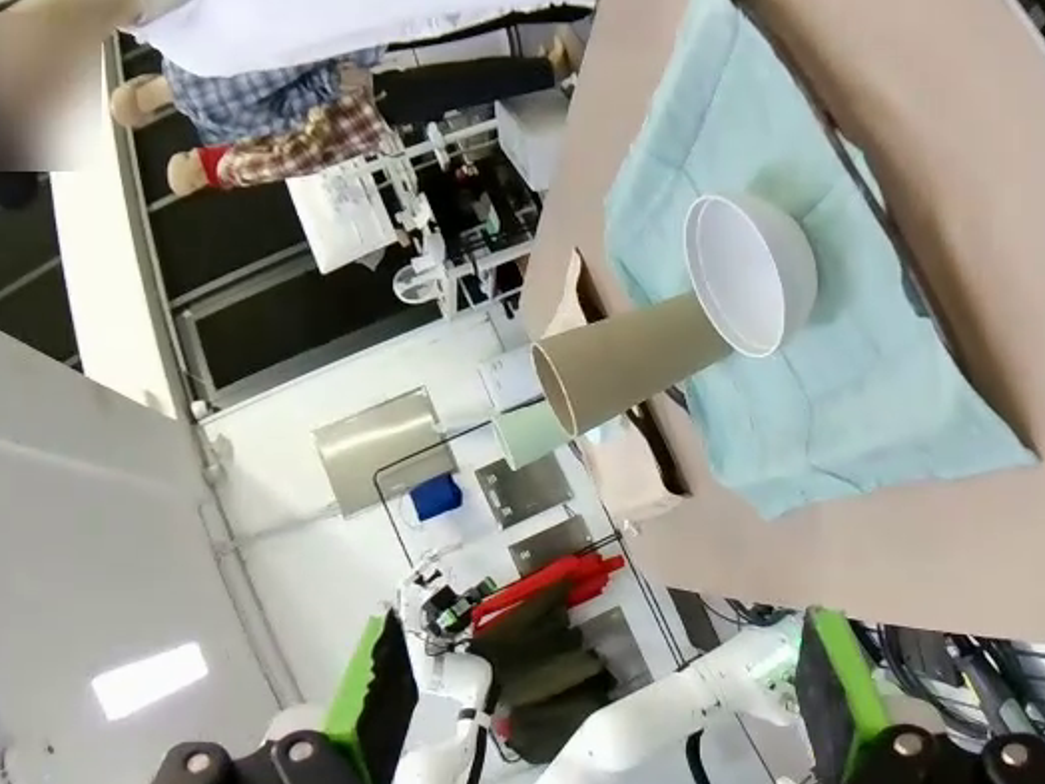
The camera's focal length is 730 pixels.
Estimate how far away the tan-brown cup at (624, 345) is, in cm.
58.6
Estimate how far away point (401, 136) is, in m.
3.312
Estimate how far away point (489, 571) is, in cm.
470.7
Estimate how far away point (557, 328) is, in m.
1.168
